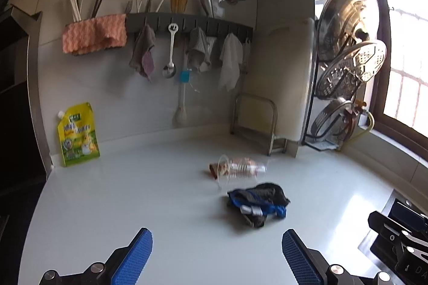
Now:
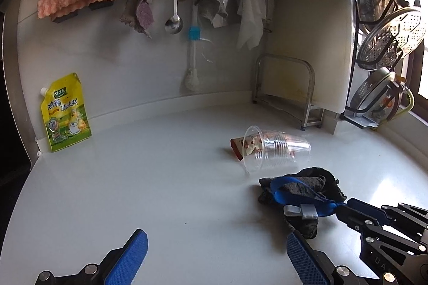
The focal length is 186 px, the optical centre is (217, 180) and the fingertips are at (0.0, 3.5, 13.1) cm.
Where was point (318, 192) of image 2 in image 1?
[267, 198]
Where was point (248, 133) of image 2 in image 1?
[221, 160]
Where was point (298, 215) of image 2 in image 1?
[250, 213]
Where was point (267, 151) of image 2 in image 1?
[235, 172]
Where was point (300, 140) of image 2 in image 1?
[259, 164]
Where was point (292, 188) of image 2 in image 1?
[248, 196]
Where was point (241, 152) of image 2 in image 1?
[216, 174]
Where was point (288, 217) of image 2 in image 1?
[245, 215]
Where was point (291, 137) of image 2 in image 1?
[254, 162]
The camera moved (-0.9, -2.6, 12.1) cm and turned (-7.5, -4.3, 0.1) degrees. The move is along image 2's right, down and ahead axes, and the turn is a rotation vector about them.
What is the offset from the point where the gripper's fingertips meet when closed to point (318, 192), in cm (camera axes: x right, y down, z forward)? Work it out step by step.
Same point in image 1: (267, 198)
Lens distortion: too large to triangulate
Estimated depth ≈ 21.3 cm
Right of the camera ≈ 12.9 cm
Down from the camera ≈ 1.5 cm
From the fingertips = (right, down, depth) - fingertips = (12.9, 1.5, 21.3) - (0.0, 3.5, 13.1) = (12.9, -2.0, 8.2) cm
Is that point where the fingertips would close? no
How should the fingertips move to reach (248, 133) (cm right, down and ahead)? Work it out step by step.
Same point in image 1: (221, 160)
Lens distortion: small
Corrected for the turn = (221, 160) rotated by (7.5, 4.3, -0.1) degrees = (235, 135)
Shift in x = 235 - 248 = -13 px
Pixels from centre = 235 - 217 = 18 px
Depth = (focal length * move right - pixels from centre * move ahead) / shift = (186 * (-0.9) - 18 * 12.1) / (-13) = (-167.4 - 217.8) / (-13) = -385.2 / (-13) = 29.6 cm
Right of the camera ≈ 5.1 cm
Down from the camera ≈ -7.7 cm
From the fingertips = (right, down, depth) - fingertips = (5.1, -7.7, 29.6) - (0.0, 3.5, 13.1) = (5.1, -11.2, 16.5) cm
Is that point where the fingertips would close? no
